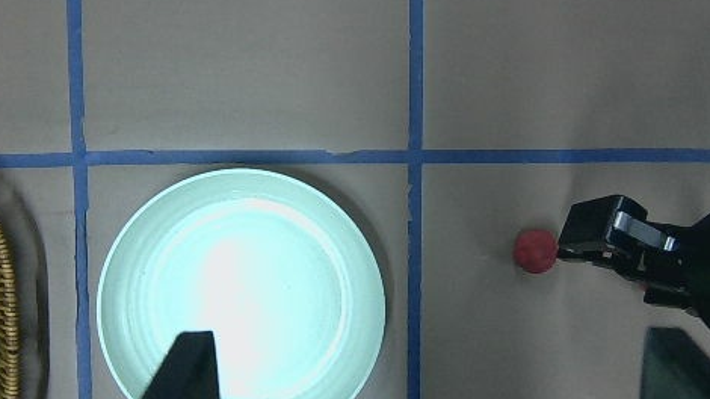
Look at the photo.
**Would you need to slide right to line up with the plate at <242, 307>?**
no

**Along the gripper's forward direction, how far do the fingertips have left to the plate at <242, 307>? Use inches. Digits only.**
12.7

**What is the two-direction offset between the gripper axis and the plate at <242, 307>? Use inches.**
left 4.5 / down 4.8

